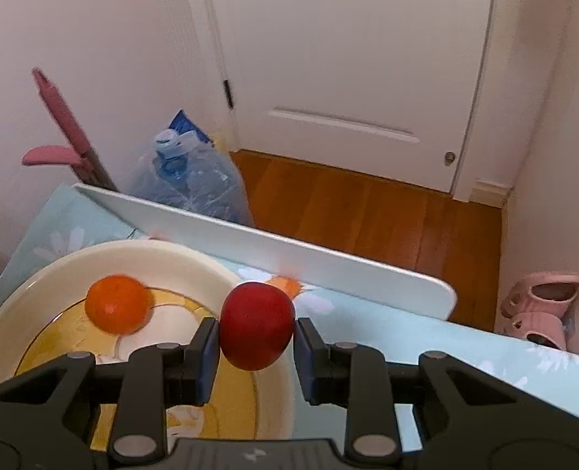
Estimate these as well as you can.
> What's the distance between pixel column 47, row 413 and the round red fruit at column 256, row 324? [cm] Just the number.
8.3
> Judging from the image, how far is pixel column 264, row 13 from pixel column 349, row 281? [cm] Just the number.
101.8
> From the camera, how far is the round red fruit at column 256, row 324? [cm] Just the number.
13.5
